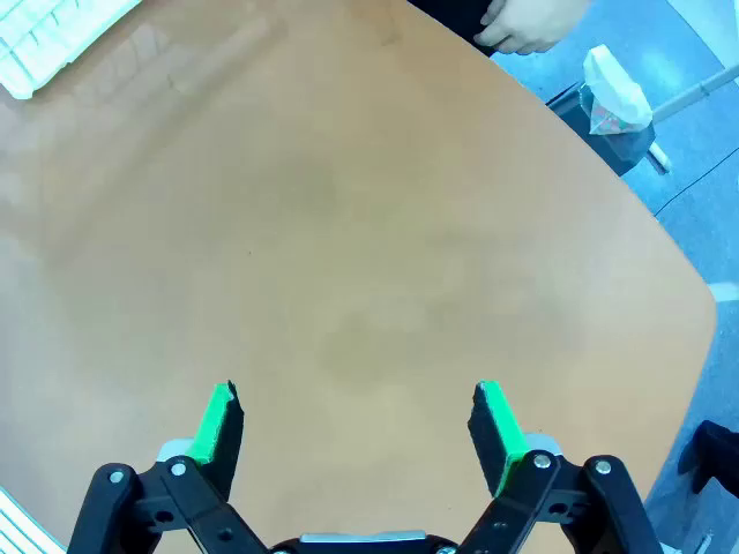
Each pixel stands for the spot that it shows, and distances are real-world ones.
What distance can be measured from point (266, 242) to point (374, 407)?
0.480 ft

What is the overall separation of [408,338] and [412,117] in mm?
187

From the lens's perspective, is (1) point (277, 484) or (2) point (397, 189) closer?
(1) point (277, 484)

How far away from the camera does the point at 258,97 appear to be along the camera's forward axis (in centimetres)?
31.7

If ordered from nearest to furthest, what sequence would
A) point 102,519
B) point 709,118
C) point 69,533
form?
1. point 102,519
2. point 69,533
3. point 709,118

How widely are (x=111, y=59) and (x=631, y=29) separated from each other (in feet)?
6.476

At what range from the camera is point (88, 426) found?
0.846 feet

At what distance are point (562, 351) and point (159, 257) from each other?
1.111 ft

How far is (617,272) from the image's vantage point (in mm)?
358

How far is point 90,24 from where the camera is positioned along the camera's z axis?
297 mm

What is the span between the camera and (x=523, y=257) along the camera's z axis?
13.38 inches

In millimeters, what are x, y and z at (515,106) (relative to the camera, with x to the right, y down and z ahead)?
(140, -172, 362)

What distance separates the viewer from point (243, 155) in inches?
12.14

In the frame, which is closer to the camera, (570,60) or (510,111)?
(510,111)

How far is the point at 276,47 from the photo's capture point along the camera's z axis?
326 mm

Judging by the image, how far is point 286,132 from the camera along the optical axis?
1.042 feet

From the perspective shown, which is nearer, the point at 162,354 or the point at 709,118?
the point at 162,354

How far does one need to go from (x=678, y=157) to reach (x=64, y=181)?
177.0cm

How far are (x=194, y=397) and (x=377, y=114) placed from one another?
268 mm

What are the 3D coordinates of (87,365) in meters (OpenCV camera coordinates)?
(-0.216, 0.061, 0.265)

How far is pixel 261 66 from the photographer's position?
322 millimetres

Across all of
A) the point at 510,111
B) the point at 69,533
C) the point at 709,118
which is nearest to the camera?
the point at 69,533

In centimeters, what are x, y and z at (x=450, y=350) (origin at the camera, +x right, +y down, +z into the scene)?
(6.3, 5.1, 31.8)
